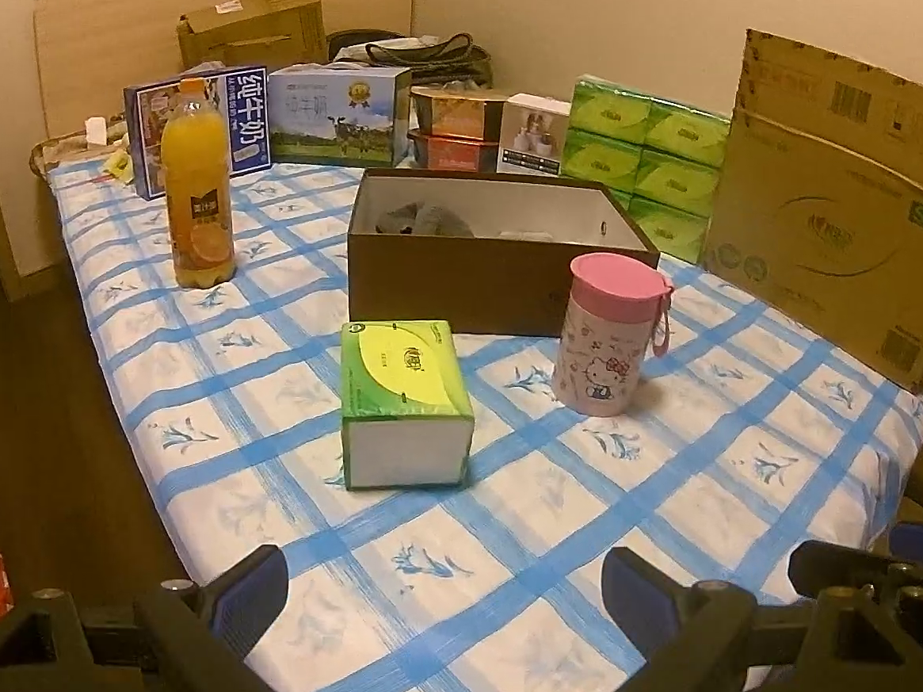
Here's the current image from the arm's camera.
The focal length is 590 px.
Measured along its longest side, the green tissue pack at pixel 406,400 is about 0.145 m.
The green tissue pack at pixel 406,400 has a width of 0.096 m.
From the lens, the orange juice bottle is about 0.619 m away.
Between the green tissue pack at pixel 406,400 and the brown box at pixel 485,282, the one more in the foreground is the green tissue pack.
